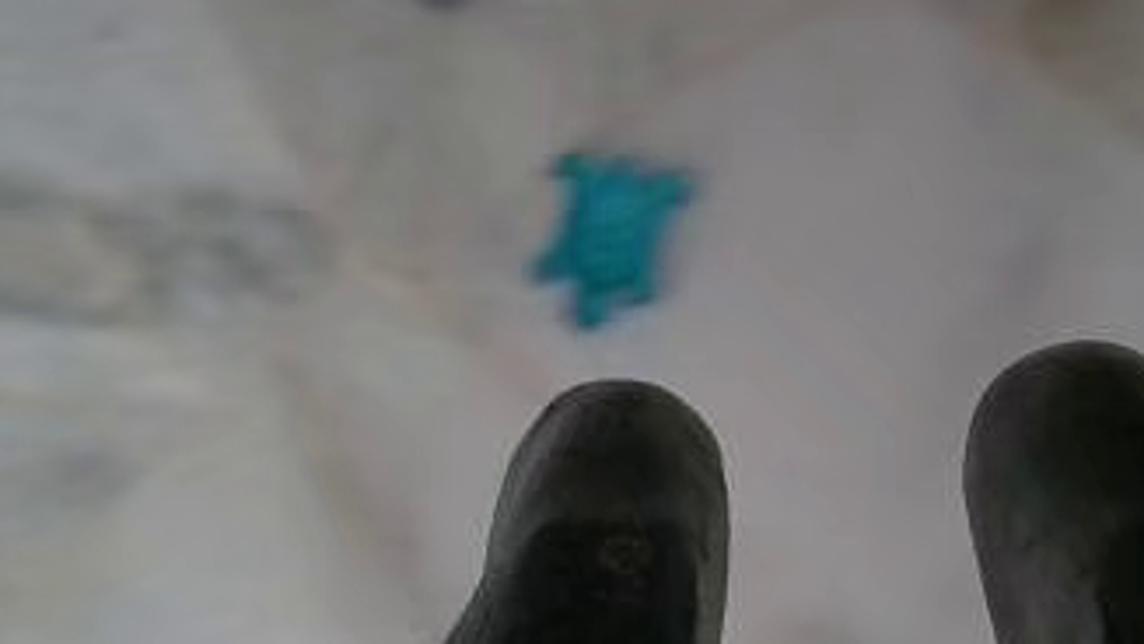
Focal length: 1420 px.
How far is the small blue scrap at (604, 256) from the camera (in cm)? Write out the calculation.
Physical size ~ 9.2 cm
Endpoints: (589, 326), (628, 155)
Size in the image = sqrt((628 - 589)**2 + (326 - 155)**2) = 175 px
Depth = focal length * physical size / size in the image = 1420 * 9.2 / 175 = 74.7 cm
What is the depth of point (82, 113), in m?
0.788
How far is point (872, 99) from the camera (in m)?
0.758
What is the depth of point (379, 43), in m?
0.779
